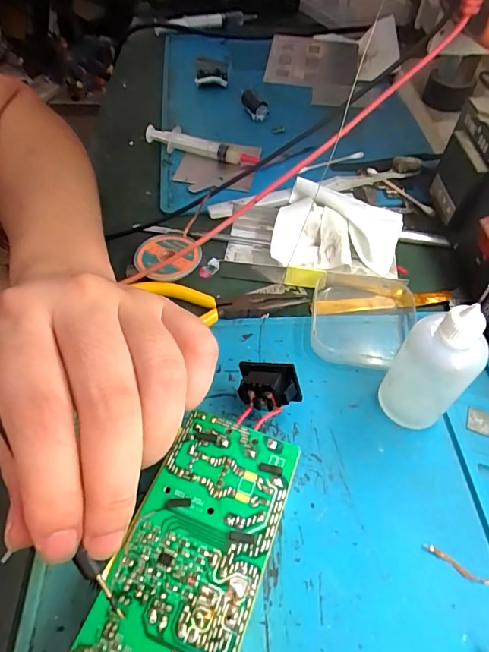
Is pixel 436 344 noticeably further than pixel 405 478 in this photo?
No

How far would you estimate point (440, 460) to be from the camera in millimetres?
226

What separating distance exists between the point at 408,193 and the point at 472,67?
0.138 meters

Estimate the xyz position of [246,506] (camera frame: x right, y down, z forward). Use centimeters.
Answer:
(0.1, 7.8, 18.8)

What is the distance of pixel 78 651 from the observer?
156 mm

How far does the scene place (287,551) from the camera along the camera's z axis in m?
0.199

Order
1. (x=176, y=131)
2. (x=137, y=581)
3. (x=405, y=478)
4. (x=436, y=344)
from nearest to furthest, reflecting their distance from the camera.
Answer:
1. (x=137, y=581)
2. (x=436, y=344)
3. (x=405, y=478)
4. (x=176, y=131)

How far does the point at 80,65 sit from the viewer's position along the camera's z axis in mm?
914

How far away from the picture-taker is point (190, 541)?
179mm

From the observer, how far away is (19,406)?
12.5 centimetres

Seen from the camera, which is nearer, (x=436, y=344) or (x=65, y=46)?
(x=436, y=344)

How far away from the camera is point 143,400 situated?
14.0cm

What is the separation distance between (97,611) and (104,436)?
0.084 meters

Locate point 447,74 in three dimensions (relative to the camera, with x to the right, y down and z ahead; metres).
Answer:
(0.186, -0.230, 0.391)

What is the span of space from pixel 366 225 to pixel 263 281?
0.087 m

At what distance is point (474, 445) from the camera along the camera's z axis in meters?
0.229

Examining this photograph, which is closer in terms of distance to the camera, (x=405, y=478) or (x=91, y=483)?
(x=91, y=483)

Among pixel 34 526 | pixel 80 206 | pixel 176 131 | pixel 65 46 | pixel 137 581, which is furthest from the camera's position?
pixel 65 46

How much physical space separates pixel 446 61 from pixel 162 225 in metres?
0.287

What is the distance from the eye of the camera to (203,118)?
49.1cm

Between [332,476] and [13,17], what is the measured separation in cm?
130.3

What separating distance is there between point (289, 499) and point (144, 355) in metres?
0.116

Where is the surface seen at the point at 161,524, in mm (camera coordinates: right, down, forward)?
(-35, 84, 182)
